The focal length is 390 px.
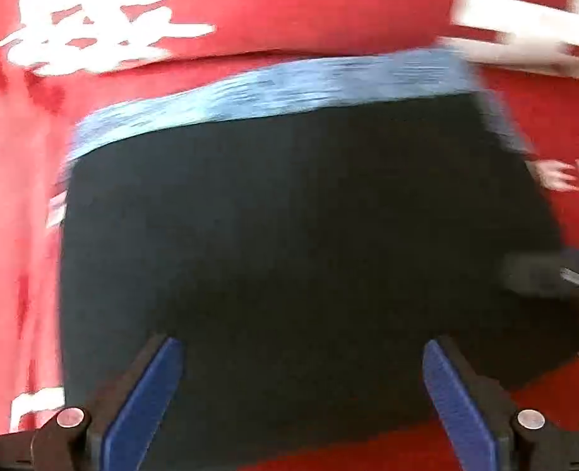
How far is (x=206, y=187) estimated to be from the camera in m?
0.205

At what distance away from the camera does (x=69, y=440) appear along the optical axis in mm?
65

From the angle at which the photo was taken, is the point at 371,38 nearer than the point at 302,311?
No

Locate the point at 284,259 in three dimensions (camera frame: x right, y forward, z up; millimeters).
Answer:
(-2, 192, -12)

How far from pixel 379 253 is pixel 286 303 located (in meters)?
0.052

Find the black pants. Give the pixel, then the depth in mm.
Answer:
(298,246), 193 mm

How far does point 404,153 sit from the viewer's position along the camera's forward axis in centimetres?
20.9

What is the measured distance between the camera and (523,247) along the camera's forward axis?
0.631ft

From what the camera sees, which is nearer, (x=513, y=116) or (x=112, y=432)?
(x=112, y=432)

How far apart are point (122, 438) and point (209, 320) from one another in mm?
109

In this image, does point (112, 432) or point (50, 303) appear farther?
point (50, 303)

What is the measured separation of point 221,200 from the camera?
0.202 m

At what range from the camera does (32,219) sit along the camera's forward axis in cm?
25.2

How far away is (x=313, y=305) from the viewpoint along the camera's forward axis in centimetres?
18.3

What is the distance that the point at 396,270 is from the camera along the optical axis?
18.6 centimetres

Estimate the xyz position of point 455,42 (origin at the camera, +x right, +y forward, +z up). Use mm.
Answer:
(131, 263, 154)

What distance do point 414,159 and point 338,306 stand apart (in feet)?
0.304

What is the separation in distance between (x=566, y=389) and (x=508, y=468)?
0.608 feet
